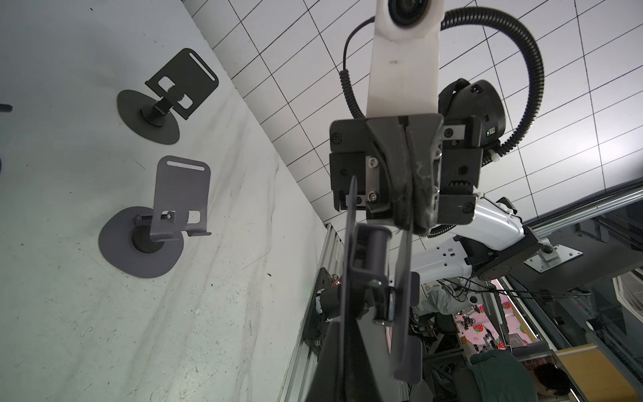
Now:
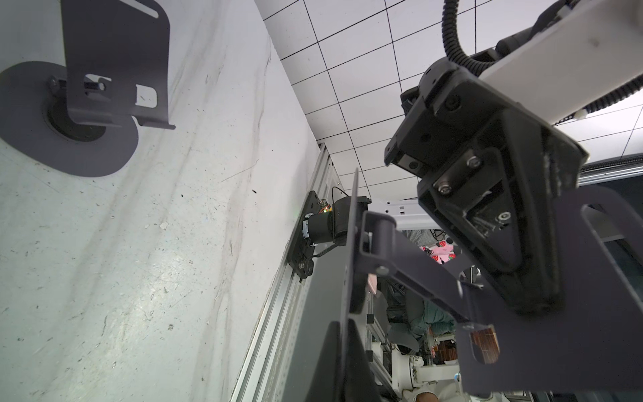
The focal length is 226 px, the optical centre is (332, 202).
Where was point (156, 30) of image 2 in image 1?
[202, 177]
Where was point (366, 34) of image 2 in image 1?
hidden
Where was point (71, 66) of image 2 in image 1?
[156, 207]
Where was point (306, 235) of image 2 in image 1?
[320, 311]
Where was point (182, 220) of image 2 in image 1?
[211, 305]
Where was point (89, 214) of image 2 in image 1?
[148, 306]
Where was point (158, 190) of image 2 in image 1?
[195, 282]
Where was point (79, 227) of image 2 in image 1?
[141, 316]
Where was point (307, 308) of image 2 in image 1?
hidden
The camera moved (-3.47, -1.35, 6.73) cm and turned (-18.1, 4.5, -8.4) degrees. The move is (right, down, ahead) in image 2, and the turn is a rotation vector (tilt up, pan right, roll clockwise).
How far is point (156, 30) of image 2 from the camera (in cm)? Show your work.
In image 1: (202, 177)
Lens distortion: small, but non-square pixels can throw off triangulation
Depth ≈ 16.4 cm
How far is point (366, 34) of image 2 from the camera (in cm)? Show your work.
In image 1: hidden, so can't triangulate
Depth ≈ 51.2 cm
